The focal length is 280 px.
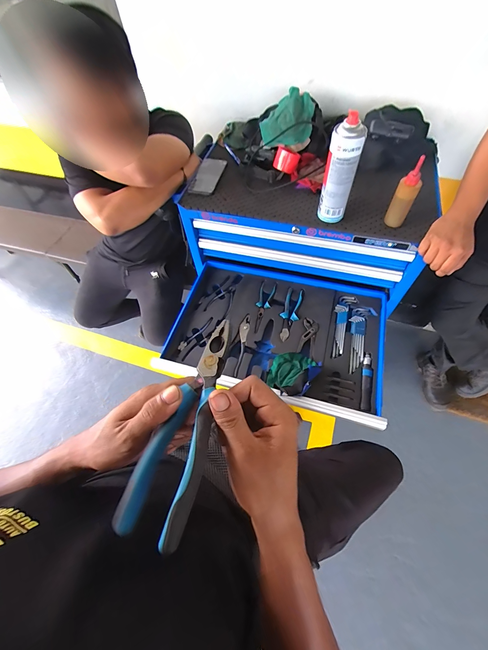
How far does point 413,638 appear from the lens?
3.135ft

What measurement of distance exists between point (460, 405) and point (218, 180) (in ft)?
4.842

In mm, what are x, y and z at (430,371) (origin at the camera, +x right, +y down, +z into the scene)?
(911, 229, 1359)

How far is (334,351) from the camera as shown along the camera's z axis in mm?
777

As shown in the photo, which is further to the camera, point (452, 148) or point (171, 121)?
point (452, 148)

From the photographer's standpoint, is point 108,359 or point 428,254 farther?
point 108,359

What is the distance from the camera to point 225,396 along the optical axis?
9.42 inches

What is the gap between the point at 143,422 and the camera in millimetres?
247

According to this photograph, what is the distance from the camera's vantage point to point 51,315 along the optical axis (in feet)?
5.604

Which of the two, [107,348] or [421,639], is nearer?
[421,639]

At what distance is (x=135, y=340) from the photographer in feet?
5.327

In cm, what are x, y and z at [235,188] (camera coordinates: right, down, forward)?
(-2.3, -38.6, 78.6)

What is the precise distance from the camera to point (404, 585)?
40.09 inches

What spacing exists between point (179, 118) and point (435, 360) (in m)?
1.468

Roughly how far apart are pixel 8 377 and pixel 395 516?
2.146 metres

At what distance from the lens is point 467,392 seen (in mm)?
1323

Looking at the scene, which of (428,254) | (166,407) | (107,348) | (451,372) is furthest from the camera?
(107,348)

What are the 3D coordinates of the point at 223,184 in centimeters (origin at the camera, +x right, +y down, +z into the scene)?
(-5.9, -40.7, 80.5)

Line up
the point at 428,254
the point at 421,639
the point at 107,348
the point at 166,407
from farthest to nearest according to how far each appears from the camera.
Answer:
the point at 107,348 → the point at 421,639 → the point at 428,254 → the point at 166,407

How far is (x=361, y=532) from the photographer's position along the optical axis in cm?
109.2

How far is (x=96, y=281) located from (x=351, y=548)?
1.513m

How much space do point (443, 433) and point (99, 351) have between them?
1.874 meters

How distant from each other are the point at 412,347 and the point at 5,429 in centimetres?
222.4
